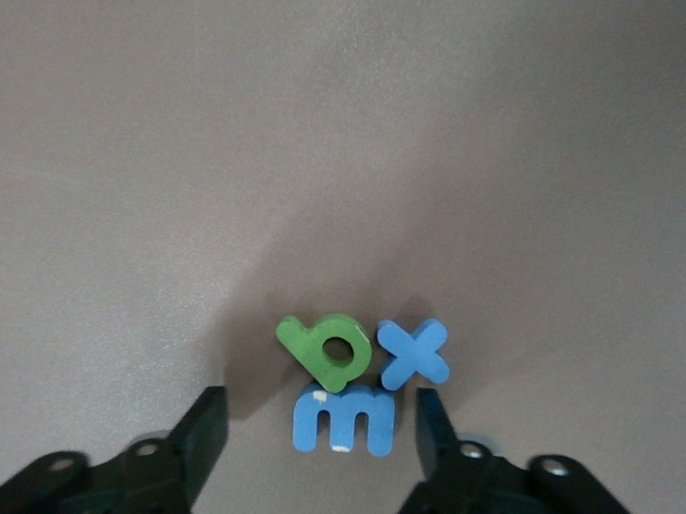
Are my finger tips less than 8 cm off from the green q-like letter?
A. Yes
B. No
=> A
